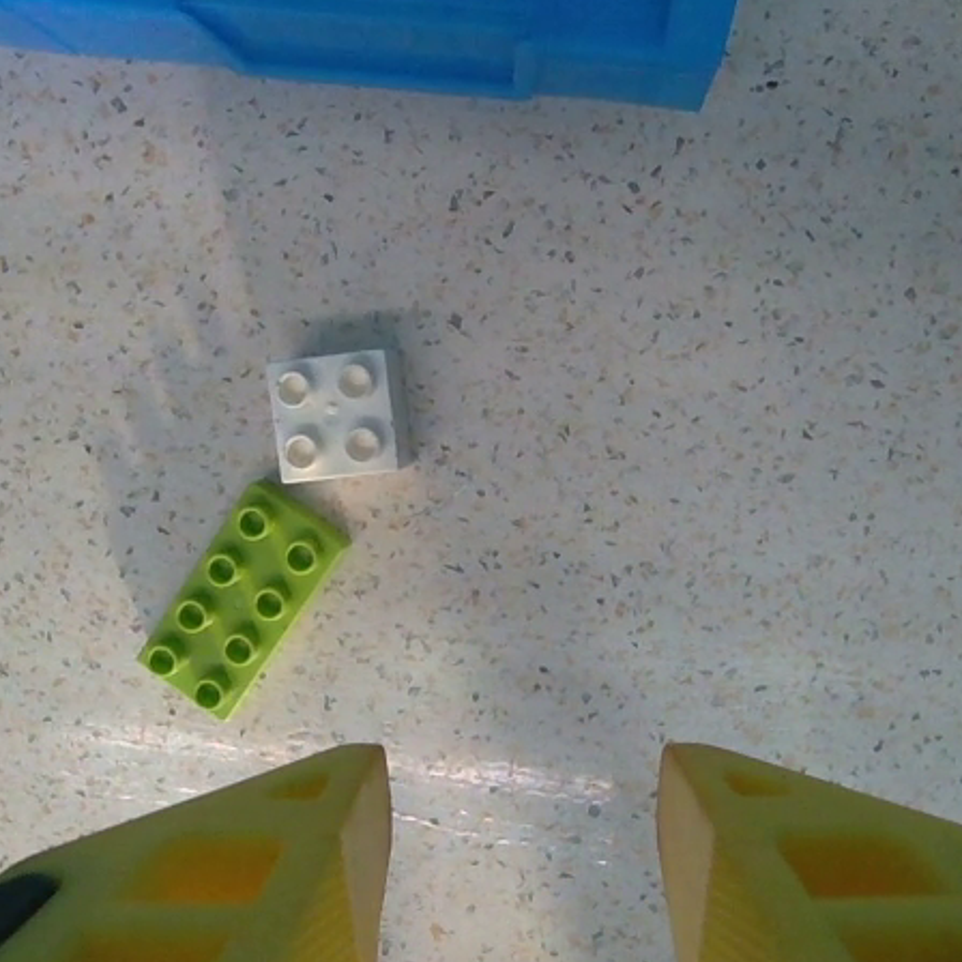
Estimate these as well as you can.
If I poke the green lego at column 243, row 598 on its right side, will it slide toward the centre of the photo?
no
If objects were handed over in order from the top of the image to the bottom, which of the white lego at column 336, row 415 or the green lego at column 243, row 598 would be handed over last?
the green lego
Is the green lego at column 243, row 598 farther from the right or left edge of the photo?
right
